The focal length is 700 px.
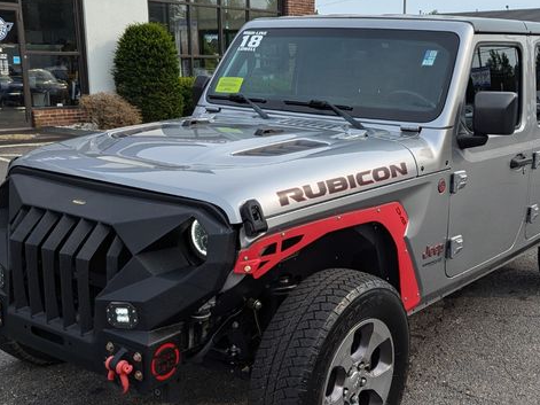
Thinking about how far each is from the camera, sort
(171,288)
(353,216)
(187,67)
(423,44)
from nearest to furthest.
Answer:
(171,288)
(353,216)
(423,44)
(187,67)

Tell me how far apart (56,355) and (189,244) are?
75 cm

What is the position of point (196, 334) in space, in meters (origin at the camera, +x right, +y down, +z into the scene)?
(-0.28, 0.51, 2.69)

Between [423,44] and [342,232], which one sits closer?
[342,232]

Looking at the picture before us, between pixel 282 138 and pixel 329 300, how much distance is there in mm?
1011

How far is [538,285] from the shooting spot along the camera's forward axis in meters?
5.36

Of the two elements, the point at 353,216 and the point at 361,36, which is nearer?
the point at 353,216

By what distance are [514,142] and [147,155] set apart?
2.24 metres

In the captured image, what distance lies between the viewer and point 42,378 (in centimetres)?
379

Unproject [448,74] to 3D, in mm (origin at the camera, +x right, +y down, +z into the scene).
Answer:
(930, -668, 3615)

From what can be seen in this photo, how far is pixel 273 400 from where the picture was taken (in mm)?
2528

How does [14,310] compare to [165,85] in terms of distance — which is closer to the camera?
[14,310]

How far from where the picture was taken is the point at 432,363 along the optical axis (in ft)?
13.1

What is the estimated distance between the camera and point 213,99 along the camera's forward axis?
442 centimetres

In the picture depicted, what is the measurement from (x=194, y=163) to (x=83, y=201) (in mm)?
467

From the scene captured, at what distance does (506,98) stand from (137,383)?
213 centimetres

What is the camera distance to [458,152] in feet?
11.7

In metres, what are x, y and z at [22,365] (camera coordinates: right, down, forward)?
(-1.39, 0.92, 3.93)

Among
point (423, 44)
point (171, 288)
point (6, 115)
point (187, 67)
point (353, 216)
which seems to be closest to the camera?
point (171, 288)

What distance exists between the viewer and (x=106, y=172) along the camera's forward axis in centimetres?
283

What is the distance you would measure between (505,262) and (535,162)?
2.16 ft

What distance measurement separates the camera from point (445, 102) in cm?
354

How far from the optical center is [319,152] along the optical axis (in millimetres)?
3064
